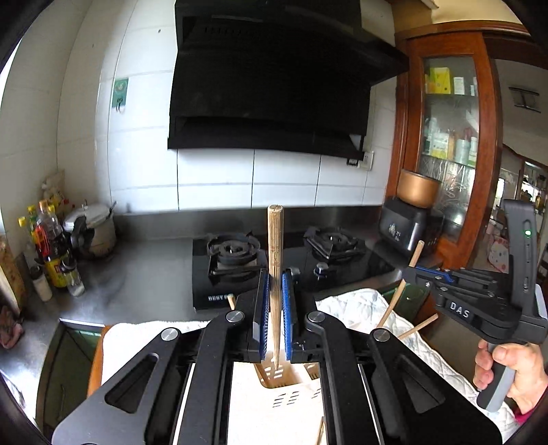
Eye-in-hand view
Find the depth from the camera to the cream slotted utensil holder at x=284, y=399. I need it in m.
It's roughly 0.216 meters from the lens.
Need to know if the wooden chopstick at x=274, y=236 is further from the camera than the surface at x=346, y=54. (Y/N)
N
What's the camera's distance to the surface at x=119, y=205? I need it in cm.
The depth is 75.0 centimeters.
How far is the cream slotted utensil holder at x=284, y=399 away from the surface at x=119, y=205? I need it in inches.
Just about 37.3 inches.
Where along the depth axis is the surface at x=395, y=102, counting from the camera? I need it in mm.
Roughly 1013 millimeters from the viewpoint.
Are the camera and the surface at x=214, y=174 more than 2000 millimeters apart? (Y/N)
N
